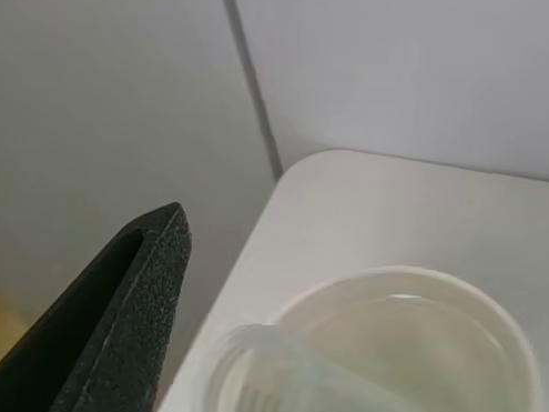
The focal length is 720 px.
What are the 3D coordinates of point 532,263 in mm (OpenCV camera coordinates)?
(123, 27, 324)

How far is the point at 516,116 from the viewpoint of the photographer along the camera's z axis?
0.322 meters

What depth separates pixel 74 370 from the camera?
0.091 meters

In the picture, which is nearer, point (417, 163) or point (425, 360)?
point (425, 360)

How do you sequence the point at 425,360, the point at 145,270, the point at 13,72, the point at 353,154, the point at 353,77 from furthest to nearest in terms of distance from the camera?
the point at 13,72 > the point at 353,154 > the point at 353,77 > the point at 425,360 > the point at 145,270

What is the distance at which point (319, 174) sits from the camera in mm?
386

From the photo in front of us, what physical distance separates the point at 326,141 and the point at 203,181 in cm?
12.8

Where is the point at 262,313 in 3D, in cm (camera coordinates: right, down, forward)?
(-0.4, 5.1, 34.2)

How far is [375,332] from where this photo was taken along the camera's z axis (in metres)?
0.219

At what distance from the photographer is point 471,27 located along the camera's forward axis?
29.6 centimetres

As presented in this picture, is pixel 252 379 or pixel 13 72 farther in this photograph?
pixel 13 72

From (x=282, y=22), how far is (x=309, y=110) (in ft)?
0.173

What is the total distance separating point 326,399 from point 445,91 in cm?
17.7

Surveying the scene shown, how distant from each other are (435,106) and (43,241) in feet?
1.591

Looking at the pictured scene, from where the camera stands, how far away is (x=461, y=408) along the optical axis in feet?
0.633

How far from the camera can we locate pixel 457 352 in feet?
0.664

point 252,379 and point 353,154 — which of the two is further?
point 353,154

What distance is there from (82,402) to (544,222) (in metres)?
0.292

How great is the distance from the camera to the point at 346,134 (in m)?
0.383

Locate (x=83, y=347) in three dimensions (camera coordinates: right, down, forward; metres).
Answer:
(-0.023, 0.018, 0.095)

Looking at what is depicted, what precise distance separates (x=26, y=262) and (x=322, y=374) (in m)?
0.631

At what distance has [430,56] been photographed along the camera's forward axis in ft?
1.040

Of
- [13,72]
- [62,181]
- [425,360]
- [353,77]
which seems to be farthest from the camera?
[62,181]
